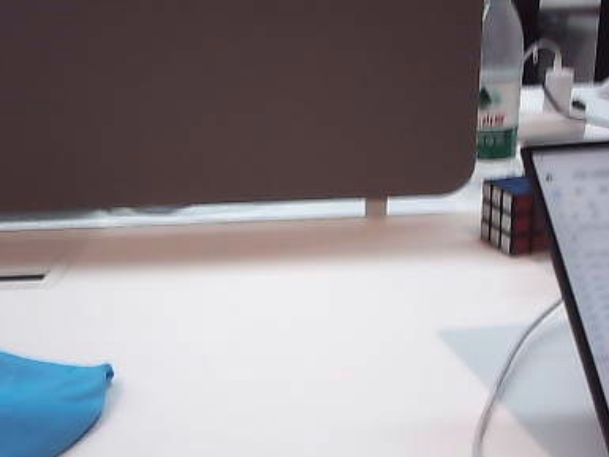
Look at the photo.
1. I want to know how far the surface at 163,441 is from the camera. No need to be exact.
43 centimeters
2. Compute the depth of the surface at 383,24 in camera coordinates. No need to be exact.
70 centimeters
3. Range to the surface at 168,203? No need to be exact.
74 centimeters
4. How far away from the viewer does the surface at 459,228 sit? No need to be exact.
77 centimeters
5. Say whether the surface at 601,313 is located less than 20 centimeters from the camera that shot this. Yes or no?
No
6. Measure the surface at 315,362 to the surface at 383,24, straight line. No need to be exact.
35 centimeters
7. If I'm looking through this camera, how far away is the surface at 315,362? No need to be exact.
51 centimeters
